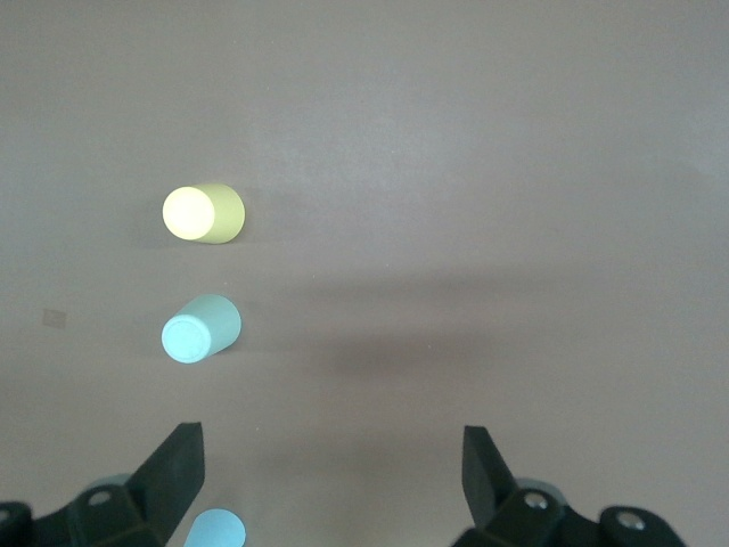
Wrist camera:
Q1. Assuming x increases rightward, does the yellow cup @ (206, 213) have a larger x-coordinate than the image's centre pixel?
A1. no

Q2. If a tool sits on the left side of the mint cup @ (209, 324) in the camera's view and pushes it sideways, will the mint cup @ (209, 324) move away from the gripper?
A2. no

